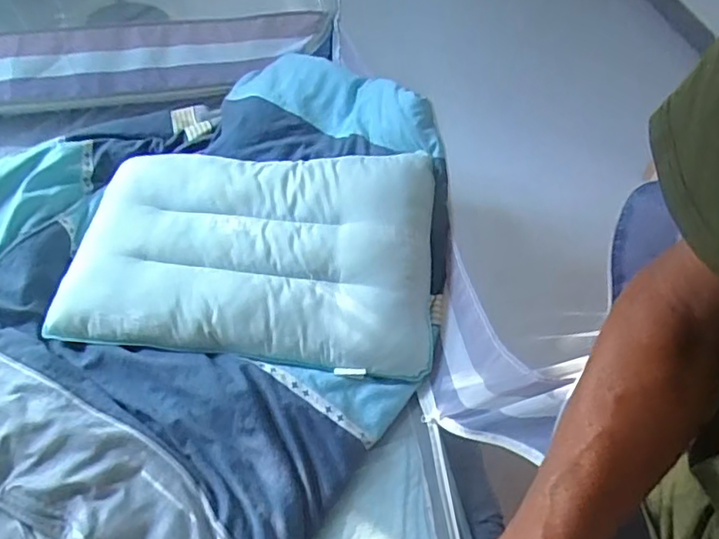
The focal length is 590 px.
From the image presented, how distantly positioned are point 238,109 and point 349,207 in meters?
0.343

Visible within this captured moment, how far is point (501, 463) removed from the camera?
0.878m

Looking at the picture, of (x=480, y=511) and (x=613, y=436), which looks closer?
(x=613, y=436)

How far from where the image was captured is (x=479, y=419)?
30.68 inches

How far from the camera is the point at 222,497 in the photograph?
0.797m

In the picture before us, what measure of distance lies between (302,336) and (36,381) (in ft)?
1.218

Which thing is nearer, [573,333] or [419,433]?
[573,333]

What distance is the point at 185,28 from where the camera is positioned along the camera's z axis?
1149 mm

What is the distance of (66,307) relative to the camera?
866 millimetres

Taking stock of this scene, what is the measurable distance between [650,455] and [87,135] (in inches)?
42.40

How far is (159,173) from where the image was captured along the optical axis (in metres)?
0.985

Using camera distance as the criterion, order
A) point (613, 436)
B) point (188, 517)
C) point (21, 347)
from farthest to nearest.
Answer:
point (21, 347) → point (188, 517) → point (613, 436)

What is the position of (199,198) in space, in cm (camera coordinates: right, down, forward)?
(-25.8, -11.5, 95.0)

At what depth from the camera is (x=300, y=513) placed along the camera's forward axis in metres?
0.808

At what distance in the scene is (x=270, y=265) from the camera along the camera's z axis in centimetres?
91.0

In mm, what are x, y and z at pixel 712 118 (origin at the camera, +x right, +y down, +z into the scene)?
(182, -78, 304)

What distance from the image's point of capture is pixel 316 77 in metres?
1.087

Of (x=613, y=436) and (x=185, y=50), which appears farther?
(x=185, y=50)

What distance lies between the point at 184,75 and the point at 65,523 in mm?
901

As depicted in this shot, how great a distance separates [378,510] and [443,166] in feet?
1.737

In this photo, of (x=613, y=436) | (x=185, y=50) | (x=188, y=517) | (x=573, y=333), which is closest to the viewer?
(x=613, y=436)

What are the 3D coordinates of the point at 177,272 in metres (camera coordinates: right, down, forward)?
(-0.278, 0.005, 0.901)

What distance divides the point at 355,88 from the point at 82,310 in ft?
1.933
